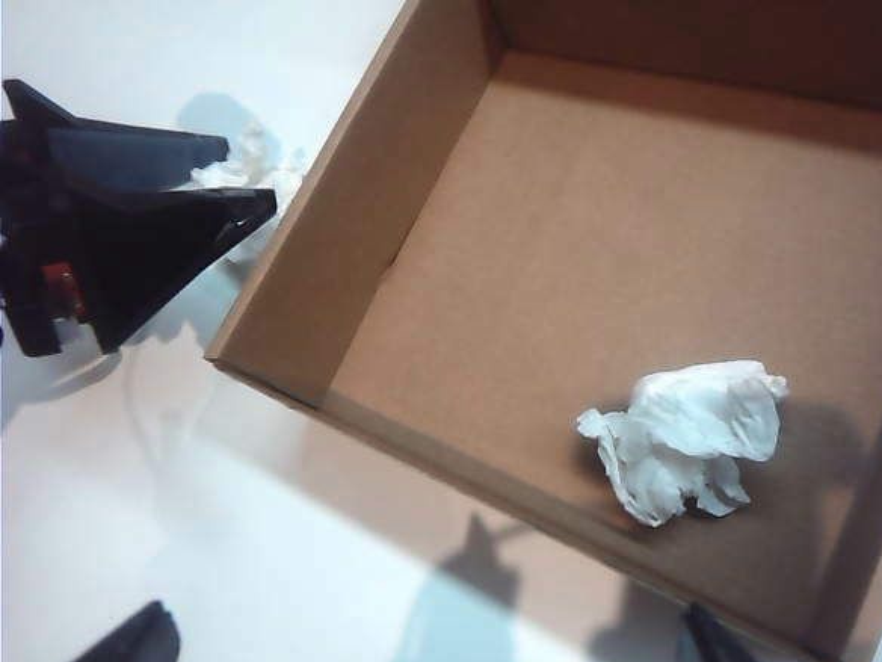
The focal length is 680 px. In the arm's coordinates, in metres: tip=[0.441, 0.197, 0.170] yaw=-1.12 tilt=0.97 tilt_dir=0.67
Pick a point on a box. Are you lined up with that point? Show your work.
Box: pixel (325, 227)
Spot straight below the gripper: (596, 637)
Offset right in the image: about -0.085 m
Offset up in the image: about 0.134 m
Image right, in the arm's axes = (cos(yaw), sin(yaw)) = (cos(-1.12), sin(-1.12)) = (0.436, -0.900)
Image up, in the arm's axes = (-sin(yaw), cos(yaw)) = (0.900, 0.436)
Move = offset right * image right + offset up * image up = -0.085 * (0.436, -0.900) + 0.134 * (0.900, 0.436) = (0.084, 0.135) m
Target = tip + move = (0.441, 0.197) + (0.084, 0.135) = (0.525, 0.332) m
Length of the move = sqrt(0.084^2 + 0.135^2) = 0.159 m
Lined up (within 0.02 m)? 0.159 >= 0.02, so no
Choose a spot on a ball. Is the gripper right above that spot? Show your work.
Ball: pixel (249, 177)
Spot straight below the gripper: (596, 637)
Offset right in the image: about -0.149 m
Offset up in the image: about 0.191 m
Image right, in the arm's axes = (cos(yaw), sin(yaw)) = (cos(-1.12), sin(-1.12)) = (0.436, -0.900)
Image up, in the arm's axes = (-sin(yaw), cos(yaw)) = (0.900, 0.436)
Move = offset right * image right + offset up * image up = -0.149 * (0.436, -0.900) + 0.191 * (0.900, 0.436) = (0.107, 0.217) m
Target = tip + move = (0.441, 0.197) + (0.107, 0.217) = (0.548, 0.414) m
Length of the move = sqrt(0.107^2 + 0.217^2) = 0.242 m
Lined up (within 0.02 m)? 0.242 >= 0.02, so no
